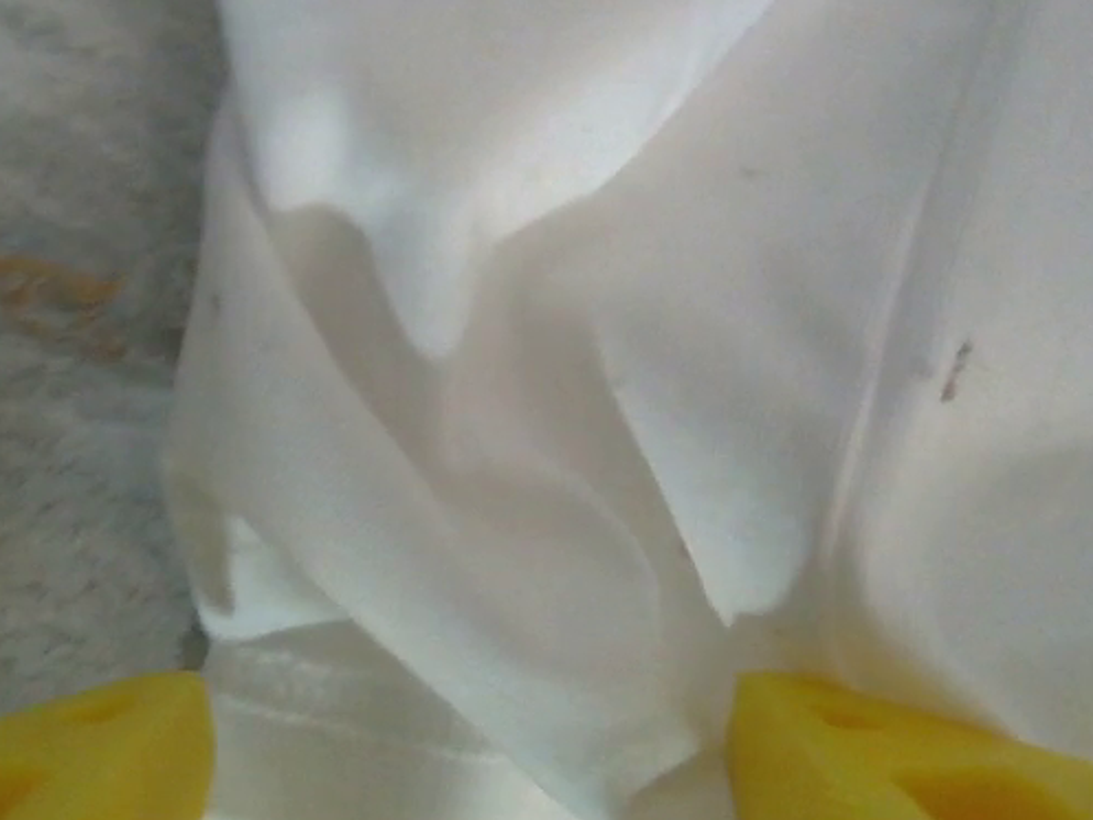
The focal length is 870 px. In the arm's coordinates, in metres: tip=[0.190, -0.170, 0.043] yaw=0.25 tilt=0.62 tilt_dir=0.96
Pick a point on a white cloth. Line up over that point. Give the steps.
White cloth: pixel (663, 339)
Where the gripper would land: (469, 721)
Gap right in the picture ≈ 0.013 m
Gap up in the picture ≈ 0.041 m
Picture right, in the arm's axes = (cos(yaw), sin(yaw)) = (cos(0.25), sin(0.25)) = (0.969, 0.247)
Picture up, in the arm's axes = (-sin(yaw), cos(yaw)) = (-0.247, 0.969)
Move = gap right · picture right + gap up · picture up = 0.013 · (0.969, 0.247) + 0.041 · (-0.247, 0.969) = (0.002, 0.043) m
New position = tip + move = (0.190, -0.170) + (0.002, 0.043) = (0.192, -0.127) m
Distance to move = √(0.002² + 0.043²) = 0.043 m
Lined up before the move (within 0.02 m)? 0.043 ≥ 0.02, so no
